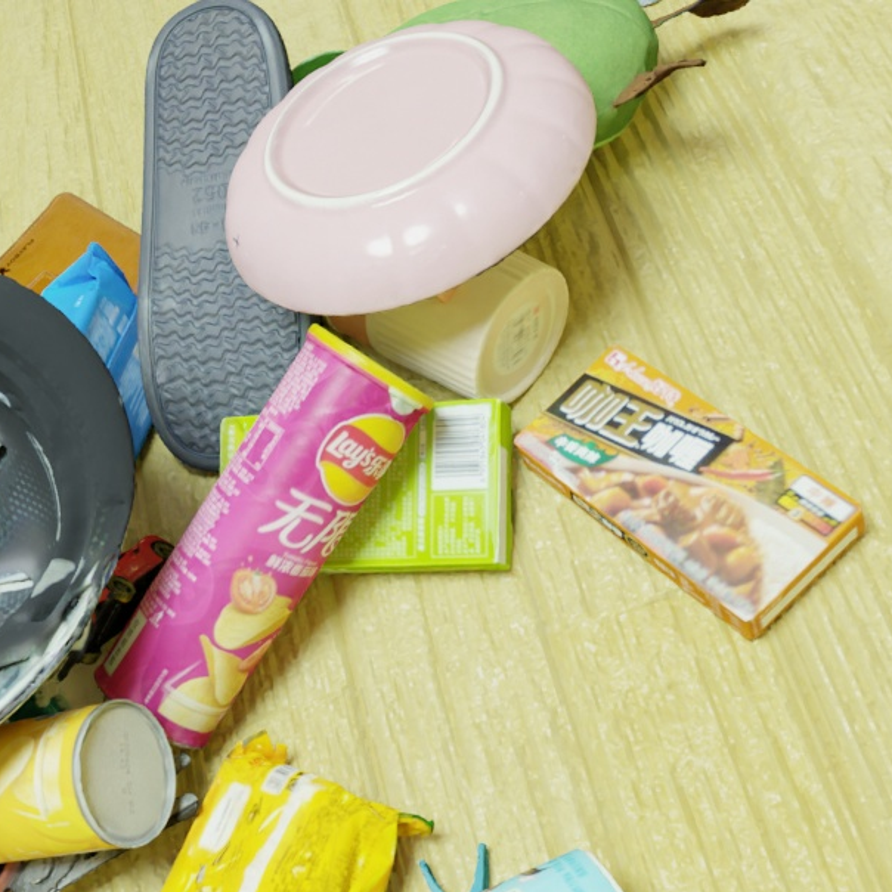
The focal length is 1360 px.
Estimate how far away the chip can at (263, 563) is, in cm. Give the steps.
Edge pixels: (373, 360), (146, 705)
Real size across the view ≈ 20.6 cm
Apparent size = √((373 - 146)² + (705 - 360)²) = 413 px
Depth = focal length × real size / apparent size = 1360 × 20.6 / 413 = 67.8 cm
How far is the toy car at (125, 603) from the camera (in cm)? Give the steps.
Edge pixels: (158, 536), (84, 657)
Real size across the view ≈ 7.5 cm
Apparent size = √((158 - 84)² + (657 - 536)²) = 142 px
Depth = focal length × real size / apparent size = 1360 × 7.5 / 142 = 71.8 cm
